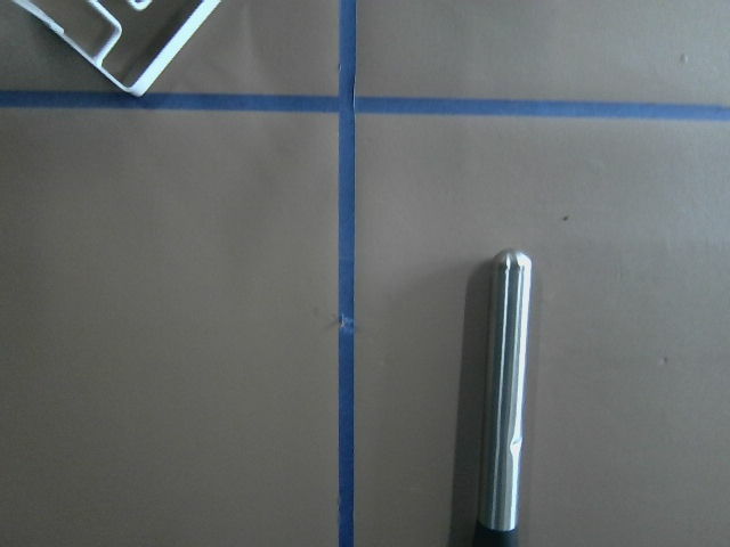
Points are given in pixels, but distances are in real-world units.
[request] Quick check: how far is the spot at pixel (606, 154) from the spot at pixel (90, 305)?
[reply] roughly 32.8 centimeters
[request] Estimate the distance between the camera and the spot at pixel (410, 18).
[reply] roughly 31.3 centimeters
[request] What's the camera depth reading for the spot at pixel (54, 59)?
[reply] roughly 30.5 centimeters
